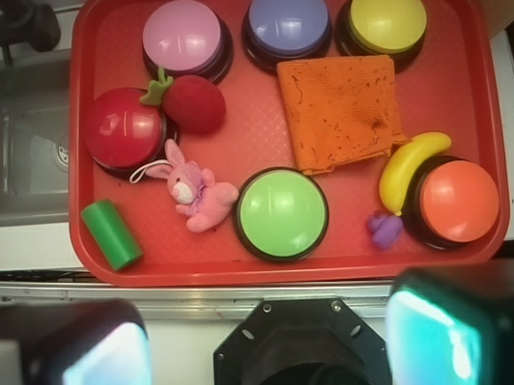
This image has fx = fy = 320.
Real-world size check: the orange knitted cloth at (343, 112) or the small purple toy, which is smaller?
The small purple toy

The direction from the plush strawberry at (192, 102) to the yellow toy banana in the image: down or up?
Down

Is the width of the green cylinder over 1.6 cm? Reply YES or NO.
YES

Pretend the robot grabs the plush strawberry at (192, 102) and brings it to the orange knitted cloth at (343, 112). Does the gripper carry it left or right in the frame?
Right

State which way the green cylinder must move sideways for it to be horizontally centred in the photo.
Right

